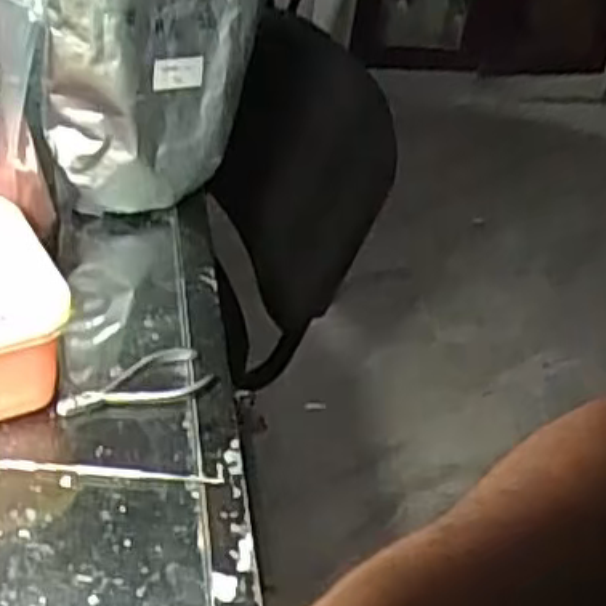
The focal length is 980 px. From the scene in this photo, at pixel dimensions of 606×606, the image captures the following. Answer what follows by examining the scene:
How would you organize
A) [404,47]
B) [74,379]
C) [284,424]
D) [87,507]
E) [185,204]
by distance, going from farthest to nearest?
[404,47] → [284,424] → [74,379] → [185,204] → [87,507]

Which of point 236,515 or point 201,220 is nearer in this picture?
point 236,515

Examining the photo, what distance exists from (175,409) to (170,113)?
0.290 metres

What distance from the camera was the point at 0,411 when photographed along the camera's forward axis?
69.8cm

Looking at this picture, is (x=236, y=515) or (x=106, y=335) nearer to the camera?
(x=236, y=515)

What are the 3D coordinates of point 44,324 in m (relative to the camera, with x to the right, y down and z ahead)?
(-0.179, 0.015, 0.663)

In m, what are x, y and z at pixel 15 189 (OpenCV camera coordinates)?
(-0.240, -0.095, 0.800)

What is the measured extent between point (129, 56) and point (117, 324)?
290 mm

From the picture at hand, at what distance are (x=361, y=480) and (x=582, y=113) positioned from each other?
129.3 centimetres

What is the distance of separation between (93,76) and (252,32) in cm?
14.9

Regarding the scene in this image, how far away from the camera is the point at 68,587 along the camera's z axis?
0.606m

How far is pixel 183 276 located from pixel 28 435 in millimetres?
219

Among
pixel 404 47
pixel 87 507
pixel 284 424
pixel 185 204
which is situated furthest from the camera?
pixel 404 47

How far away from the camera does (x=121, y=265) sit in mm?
960

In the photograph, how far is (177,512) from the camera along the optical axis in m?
0.665

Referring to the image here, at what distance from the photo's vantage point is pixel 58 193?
904mm

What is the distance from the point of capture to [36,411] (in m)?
0.721

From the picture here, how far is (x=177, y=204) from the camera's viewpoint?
93.9 centimetres

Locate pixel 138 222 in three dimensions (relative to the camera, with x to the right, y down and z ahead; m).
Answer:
(-0.160, -0.079, 0.942)

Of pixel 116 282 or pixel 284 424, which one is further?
pixel 284 424

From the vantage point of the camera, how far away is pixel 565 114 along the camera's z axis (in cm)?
264.6

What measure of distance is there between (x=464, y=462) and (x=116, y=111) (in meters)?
1.161

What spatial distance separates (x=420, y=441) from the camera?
1.876m
